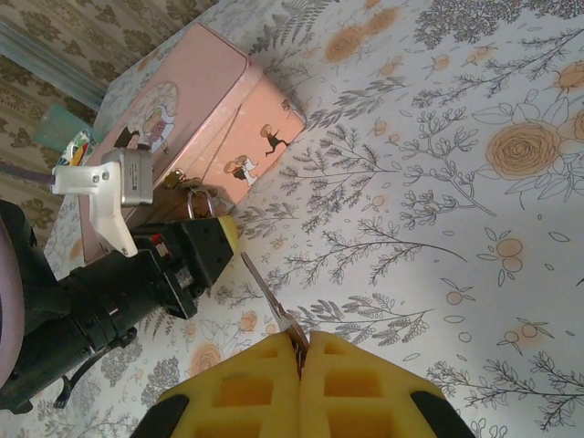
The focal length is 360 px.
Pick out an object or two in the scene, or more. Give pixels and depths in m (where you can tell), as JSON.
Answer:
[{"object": "key", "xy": [268, 290]}, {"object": "table", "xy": [474, 228], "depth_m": 0.220}]

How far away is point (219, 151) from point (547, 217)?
24.9cm

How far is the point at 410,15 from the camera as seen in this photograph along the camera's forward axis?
326mm

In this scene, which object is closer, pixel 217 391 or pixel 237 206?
pixel 217 391

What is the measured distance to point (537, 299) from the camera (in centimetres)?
18.7

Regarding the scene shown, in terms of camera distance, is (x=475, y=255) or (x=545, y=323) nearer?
(x=545, y=323)

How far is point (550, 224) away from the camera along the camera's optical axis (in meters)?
0.197

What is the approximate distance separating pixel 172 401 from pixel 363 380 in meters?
0.037

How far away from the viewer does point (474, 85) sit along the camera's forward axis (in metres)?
0.259

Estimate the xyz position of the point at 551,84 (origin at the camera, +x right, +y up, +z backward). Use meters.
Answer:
(0.165, 0.086, -0.226)

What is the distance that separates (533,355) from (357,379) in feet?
0.516

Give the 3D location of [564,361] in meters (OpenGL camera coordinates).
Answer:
(0.131, -0.070, -0.171)

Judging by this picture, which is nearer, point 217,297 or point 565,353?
point 565,353

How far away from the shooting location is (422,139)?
0.878 feet

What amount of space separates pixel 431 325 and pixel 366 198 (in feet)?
0.345

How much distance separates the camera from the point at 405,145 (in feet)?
0.899

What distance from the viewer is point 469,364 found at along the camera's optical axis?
194mm

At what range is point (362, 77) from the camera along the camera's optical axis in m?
0.331
